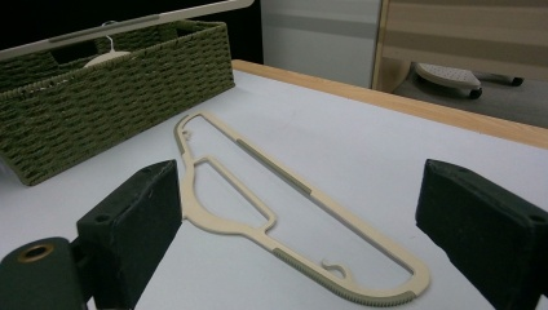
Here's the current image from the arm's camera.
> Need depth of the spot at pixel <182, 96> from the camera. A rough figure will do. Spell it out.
Forty-nine centimetres.
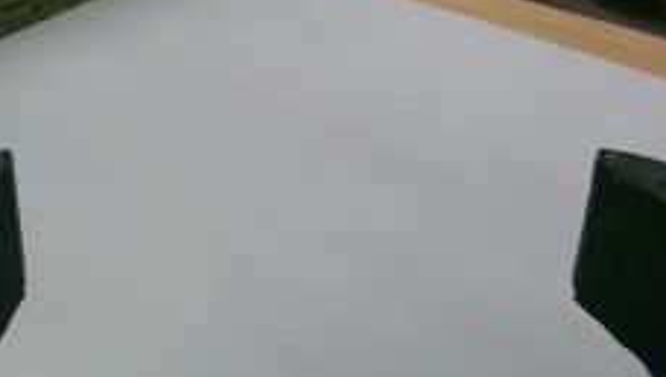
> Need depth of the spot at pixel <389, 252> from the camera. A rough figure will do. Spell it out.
Thirty centimetres.
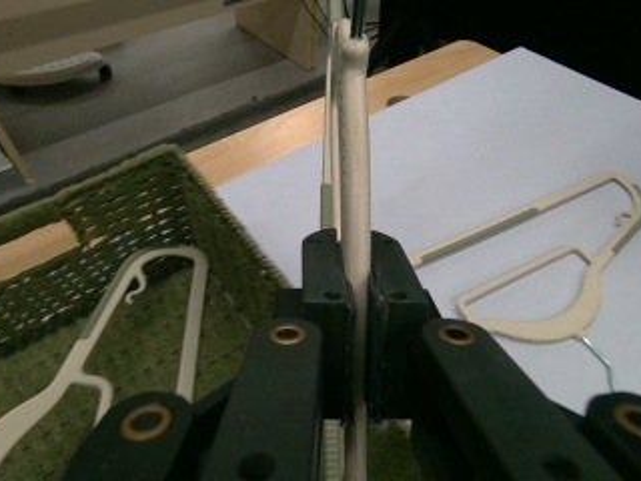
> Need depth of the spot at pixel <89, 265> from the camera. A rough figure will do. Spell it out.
Thirty-three centimetres.
